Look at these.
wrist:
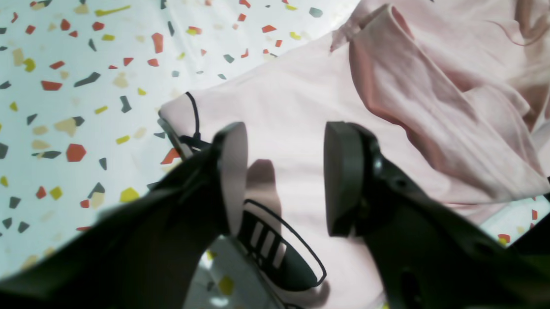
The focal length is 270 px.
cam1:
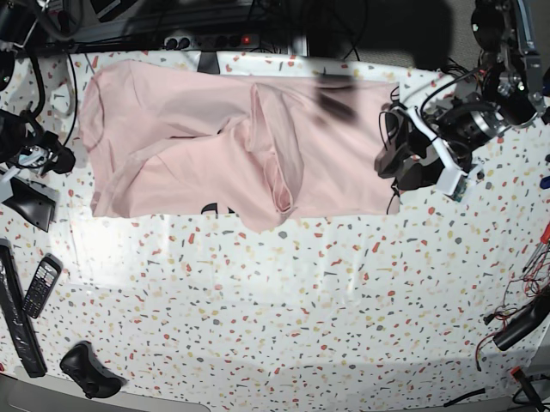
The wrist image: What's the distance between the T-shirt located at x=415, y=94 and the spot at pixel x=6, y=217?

Roughly 12.2 in.

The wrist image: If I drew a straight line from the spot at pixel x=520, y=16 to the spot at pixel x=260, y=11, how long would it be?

Roughly 12.0 in.

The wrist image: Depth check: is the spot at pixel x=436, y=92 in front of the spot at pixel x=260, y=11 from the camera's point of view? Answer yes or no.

Yes.

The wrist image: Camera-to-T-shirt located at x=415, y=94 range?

Roughly 8.6 in.

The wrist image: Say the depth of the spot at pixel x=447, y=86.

Roughly 8.2 in.

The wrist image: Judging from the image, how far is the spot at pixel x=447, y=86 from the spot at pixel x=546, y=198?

Roughly 5.9 in.

